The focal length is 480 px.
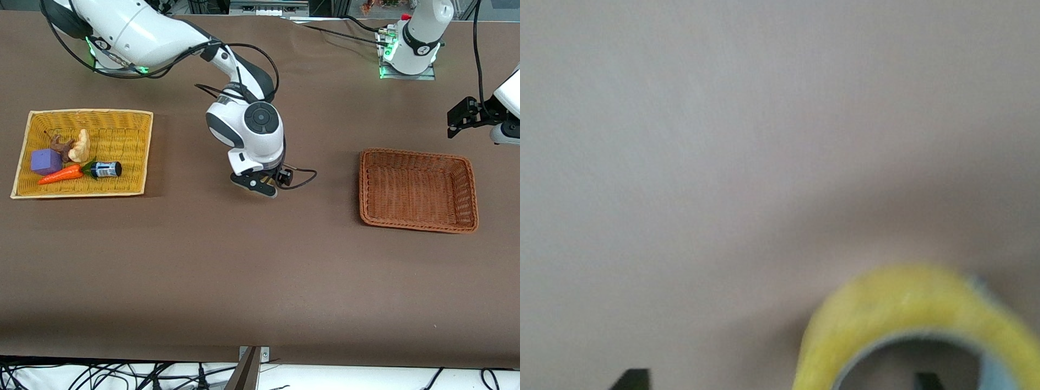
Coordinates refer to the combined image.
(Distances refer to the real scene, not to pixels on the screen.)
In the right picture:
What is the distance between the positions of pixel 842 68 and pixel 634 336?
16.6 cm

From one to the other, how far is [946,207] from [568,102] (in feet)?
0.608

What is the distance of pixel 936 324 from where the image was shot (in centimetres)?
16.1

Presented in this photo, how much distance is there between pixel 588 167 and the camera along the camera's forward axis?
0.774ft

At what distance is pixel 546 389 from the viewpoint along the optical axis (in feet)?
0.826

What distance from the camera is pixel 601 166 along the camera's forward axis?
9.25 inches

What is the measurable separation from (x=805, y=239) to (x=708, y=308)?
0.059m

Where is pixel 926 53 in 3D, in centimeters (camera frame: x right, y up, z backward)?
(6.6, 6.4, -21.1)

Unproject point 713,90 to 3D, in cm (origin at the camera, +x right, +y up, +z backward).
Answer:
(-3.1, 4.8, -22.5)

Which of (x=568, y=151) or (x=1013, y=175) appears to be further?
(x=568, y=151)

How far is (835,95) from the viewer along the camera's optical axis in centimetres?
21.8

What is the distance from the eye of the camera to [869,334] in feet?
0.533

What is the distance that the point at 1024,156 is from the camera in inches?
8.23

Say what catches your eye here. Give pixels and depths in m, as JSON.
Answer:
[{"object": "tape", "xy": [920, 299], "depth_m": 0.162}]

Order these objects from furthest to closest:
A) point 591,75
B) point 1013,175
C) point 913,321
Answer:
1. point 591,75
2. point 1013,175
3. point 913,321

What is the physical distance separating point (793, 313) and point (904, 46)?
13.5cm

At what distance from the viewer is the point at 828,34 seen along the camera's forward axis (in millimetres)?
216

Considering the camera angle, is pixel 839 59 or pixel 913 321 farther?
pixel 839 59
